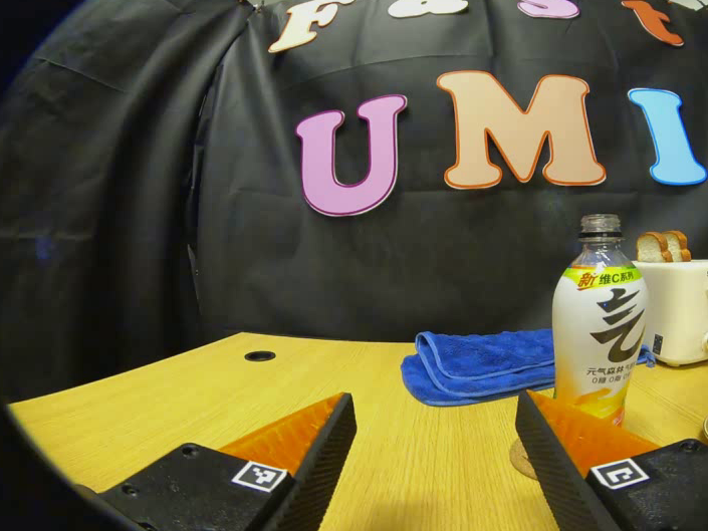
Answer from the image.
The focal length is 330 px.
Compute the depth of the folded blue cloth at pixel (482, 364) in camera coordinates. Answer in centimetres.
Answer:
40.1
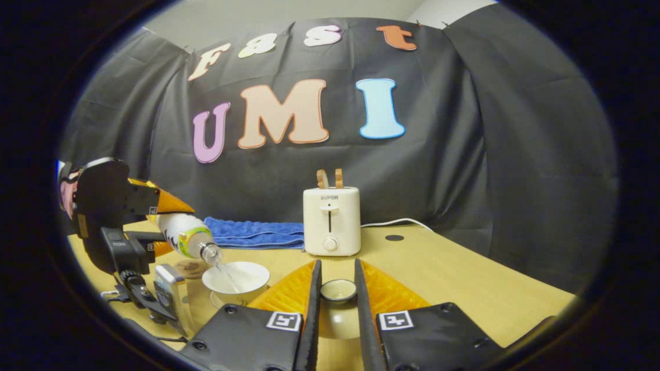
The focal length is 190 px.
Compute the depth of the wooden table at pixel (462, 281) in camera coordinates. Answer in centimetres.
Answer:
23.3
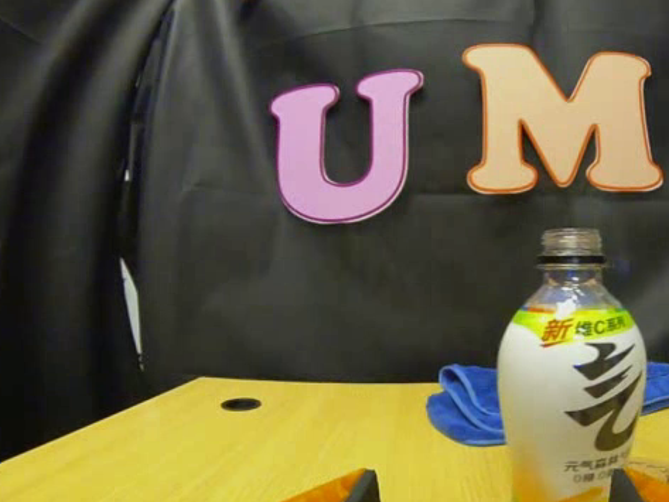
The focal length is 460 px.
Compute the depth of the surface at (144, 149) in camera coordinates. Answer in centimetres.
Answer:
87.9
